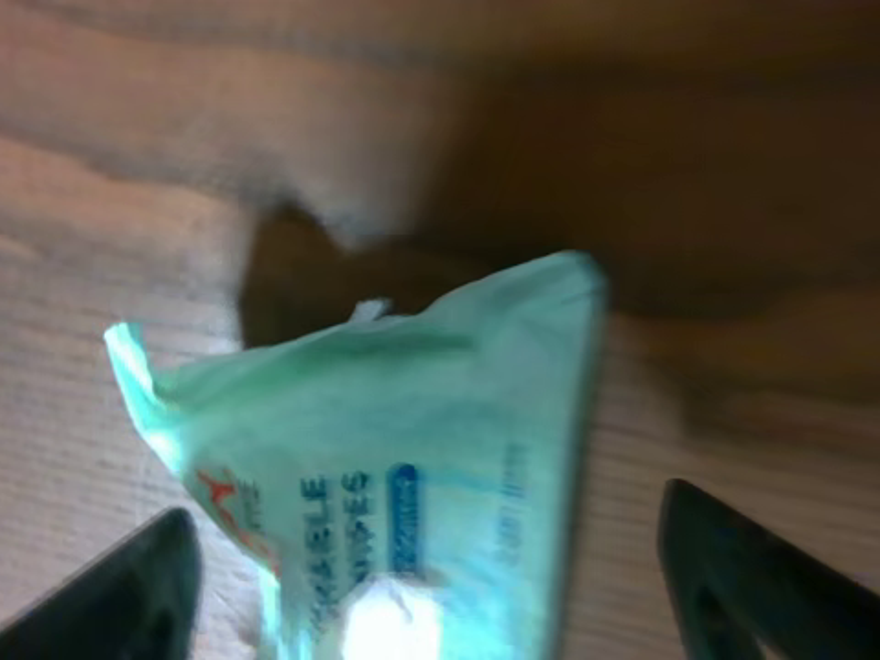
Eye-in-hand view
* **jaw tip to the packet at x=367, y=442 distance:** 1.8 centimeters
